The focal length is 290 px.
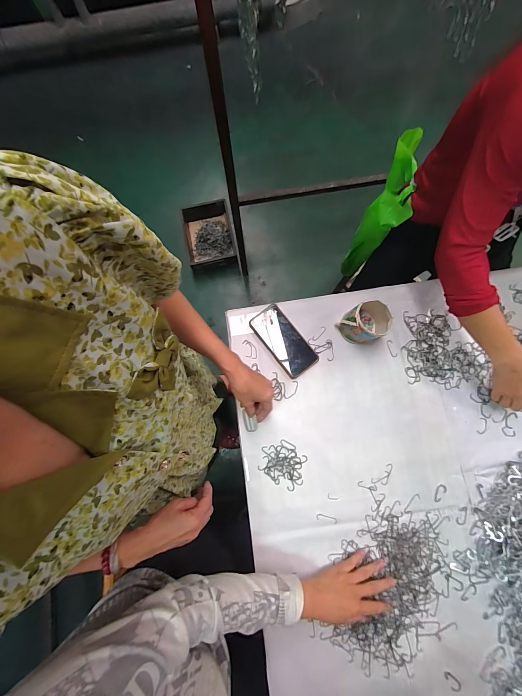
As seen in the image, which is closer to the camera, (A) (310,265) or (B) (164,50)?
(A) (310,265)

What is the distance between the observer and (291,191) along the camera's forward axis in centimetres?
129.4

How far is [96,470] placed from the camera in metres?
0.267

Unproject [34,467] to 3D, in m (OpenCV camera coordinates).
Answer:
(-0.173, 0.091, 0.219)

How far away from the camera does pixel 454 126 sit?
1.960 ft

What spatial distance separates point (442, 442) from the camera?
616 millimetres

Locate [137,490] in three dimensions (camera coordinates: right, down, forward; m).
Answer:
(-0.138, 0.159, 0.321)

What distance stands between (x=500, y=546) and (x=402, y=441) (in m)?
0.252

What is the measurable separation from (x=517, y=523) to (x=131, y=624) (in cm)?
68.9

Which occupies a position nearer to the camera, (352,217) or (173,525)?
(173,525)

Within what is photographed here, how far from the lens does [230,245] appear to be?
1557 mm

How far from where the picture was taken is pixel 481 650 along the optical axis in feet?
1.745

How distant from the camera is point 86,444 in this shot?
0.262m

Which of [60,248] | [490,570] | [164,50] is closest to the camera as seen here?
[60,248]

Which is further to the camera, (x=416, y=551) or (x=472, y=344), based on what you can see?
(x=472, y=344)

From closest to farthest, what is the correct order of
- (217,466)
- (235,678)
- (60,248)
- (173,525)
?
(60,248) → (173,525) → (235,678) → (217,466)

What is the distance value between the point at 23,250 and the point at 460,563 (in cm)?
82.3

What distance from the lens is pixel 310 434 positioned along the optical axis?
2.056 feet

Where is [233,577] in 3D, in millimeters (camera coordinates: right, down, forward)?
(-45, 383, 480)

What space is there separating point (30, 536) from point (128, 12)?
2766 millimetres

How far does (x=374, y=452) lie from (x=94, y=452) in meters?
0.540

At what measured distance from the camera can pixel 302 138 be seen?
1748mm

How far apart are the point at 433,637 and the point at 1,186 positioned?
34.84 inches
